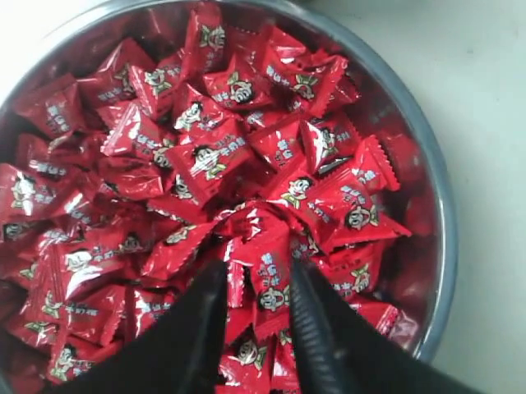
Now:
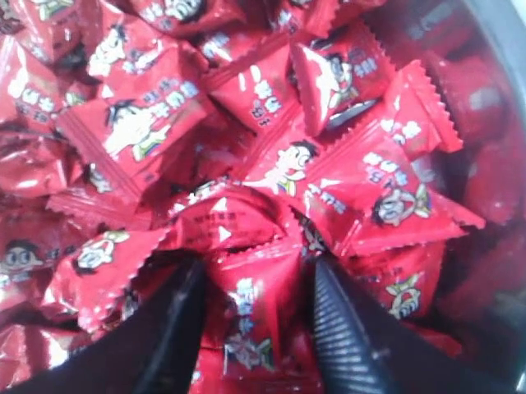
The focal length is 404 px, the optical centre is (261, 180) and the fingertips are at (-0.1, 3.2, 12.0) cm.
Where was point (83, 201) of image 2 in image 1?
[169, 204]
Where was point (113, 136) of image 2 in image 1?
[195, 165]
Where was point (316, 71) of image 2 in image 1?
[314, 136]
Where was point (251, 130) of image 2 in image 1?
[273, 169]
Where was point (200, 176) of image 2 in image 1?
[238, 195]
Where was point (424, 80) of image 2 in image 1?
[377, 147]
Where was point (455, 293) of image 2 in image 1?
[397, 282]
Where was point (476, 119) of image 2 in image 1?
[407, 172]
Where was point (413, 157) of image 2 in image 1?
[371, 192]
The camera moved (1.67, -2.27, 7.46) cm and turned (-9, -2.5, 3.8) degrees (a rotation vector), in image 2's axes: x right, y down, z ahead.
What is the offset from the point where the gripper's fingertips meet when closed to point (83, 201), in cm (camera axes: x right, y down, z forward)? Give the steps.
Same point in image 1: (169, 204)
Lens distortion: small
Without the rotation = (169, 204) rotated by (9, 2.5, -3.8) degrees = (187, 146)
Shift in x = 187 - 83 = 104 px
Pixels from centre = 187 - 261 = -74 px
Depth = (focal length × move right - pixels from centre × move ahead) / shift = (404 × 1.67 - (-74) × 7.46) / 104 = (674.68 - (-552.04)) / 104 = 1226.72 / 104 = 11.8 cm
Right of the camera = (x - centre x) × depth / focal length = (83 - 261) × 11.8 / 404 = -5.2 cm
Down from the camera = (y - centre y) × depth / focal length = (201 - 180) × 11.8 / 404 = 0.6 cm
Offset = (right, down, depth) - fingertips = (-5.2, 0.6, 11.8) - (-0.1, 3.2, 12.0) = (-5.1, -2.6, -0.2) cm
Would closing now pinch that exact spot? no
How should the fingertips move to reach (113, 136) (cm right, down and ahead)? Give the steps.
Same point in image 1: (195, 165)
Lens distortion: small
Without the rotation = (195, 165) rotated by (9, 2.5, -3.8) degrees = (209, 105)
Shift in x = 209 - 113 = 96 px
Pixels from centre = 209 - 261 = -52 px
Depth = (focal length × move right - pixels from centre × move ahead) / shift = (404 × 1.67 - (-52) × 7.46) / 96 = (674.68 - (-387.92)) / 96 = 1062.6 / 96 = 11.1 cm
Right of the camera = (x - centre x) × depth / focal length = (113 - 261) × 11.1 / 404 = -4.1 cm
Down from the camera = (y - centre y) × depth / focal length = (136 - 180) × 11.1 / 404 = -1.2 cm
Offset = (right, down, depth) - fingertips = (-4.1, -1.2, 11.1) - (-0.1, 3.2, 12.0) = (-4.0, -4.4, -0.9) cm
Would closing now pinch that exact spot? no
